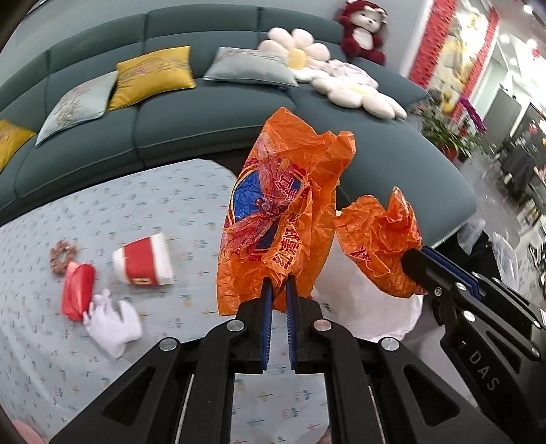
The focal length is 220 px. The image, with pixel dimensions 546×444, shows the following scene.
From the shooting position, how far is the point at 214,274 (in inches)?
12.44

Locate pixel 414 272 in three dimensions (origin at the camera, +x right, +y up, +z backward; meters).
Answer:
(0.089, -0.031, -0.116)

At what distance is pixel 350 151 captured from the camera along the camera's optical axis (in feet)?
0.456

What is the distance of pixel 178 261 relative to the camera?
31.9 centimetres

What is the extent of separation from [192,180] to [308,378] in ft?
1.357

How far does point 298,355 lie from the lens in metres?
0.065

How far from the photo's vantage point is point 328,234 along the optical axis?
0.147m

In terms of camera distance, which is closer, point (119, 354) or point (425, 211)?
point (119, 354)

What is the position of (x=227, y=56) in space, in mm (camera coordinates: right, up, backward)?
(-237, 834, -867)

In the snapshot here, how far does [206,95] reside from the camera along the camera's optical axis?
79.8cm

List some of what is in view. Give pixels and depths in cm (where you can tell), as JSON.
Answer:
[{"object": "orange plastic bag", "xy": [278, 215], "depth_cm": 14.3}, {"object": "small brown ring", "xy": [63, 256]}, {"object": "red packet", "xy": [78, 292]}, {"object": "white bag", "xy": [367, 301]}, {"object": "crumpled white tissue", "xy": [112, 322], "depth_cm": 21.6}, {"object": "teal sofa", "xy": [207, 111], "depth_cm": 76.9}]

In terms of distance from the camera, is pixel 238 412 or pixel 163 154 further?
pixel 163 154

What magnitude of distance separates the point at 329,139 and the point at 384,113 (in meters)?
0.902

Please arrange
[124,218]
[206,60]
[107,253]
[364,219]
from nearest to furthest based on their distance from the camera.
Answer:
[364,219]
[107,253]
[124,218]
[206,60]

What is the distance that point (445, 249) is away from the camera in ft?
2.480

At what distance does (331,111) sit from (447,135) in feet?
4.195

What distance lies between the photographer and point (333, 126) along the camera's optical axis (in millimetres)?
777

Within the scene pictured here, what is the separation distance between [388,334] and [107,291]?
0.429 metres
